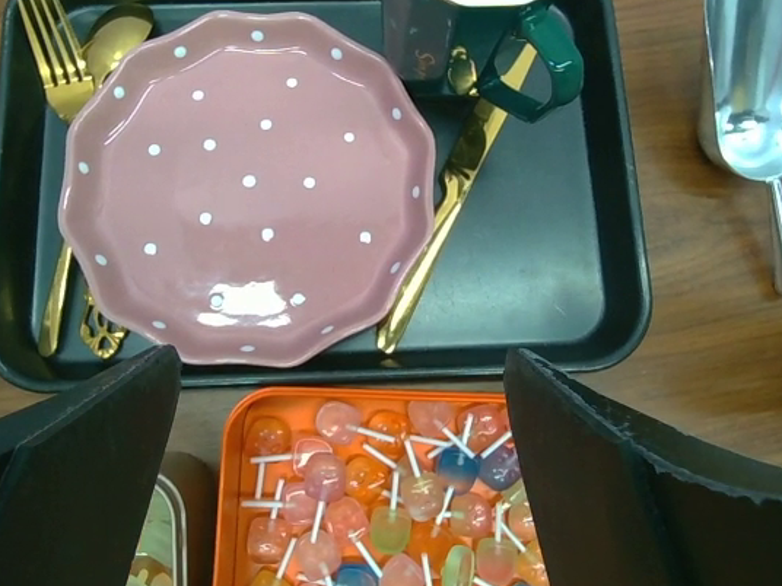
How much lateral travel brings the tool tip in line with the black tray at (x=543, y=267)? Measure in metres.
Right 0.104 m.

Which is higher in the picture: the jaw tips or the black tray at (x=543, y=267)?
The black tray at (x=543, y=267).

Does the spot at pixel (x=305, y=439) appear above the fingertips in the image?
No.

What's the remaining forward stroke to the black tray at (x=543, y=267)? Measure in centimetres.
12.9 cm.

